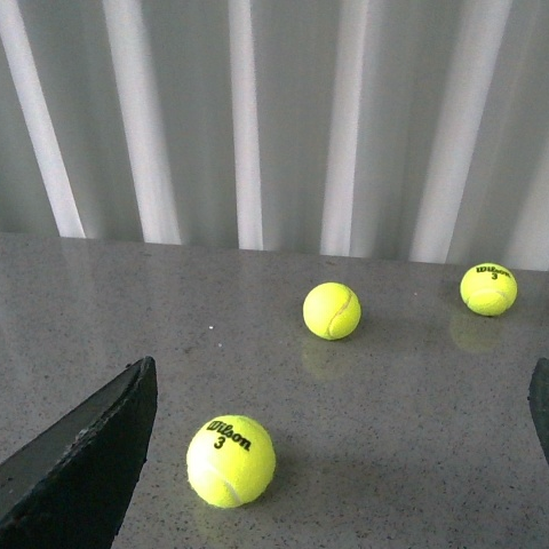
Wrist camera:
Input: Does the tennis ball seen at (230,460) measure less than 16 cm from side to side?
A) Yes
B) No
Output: A
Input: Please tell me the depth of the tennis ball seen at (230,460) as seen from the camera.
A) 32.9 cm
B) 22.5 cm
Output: A
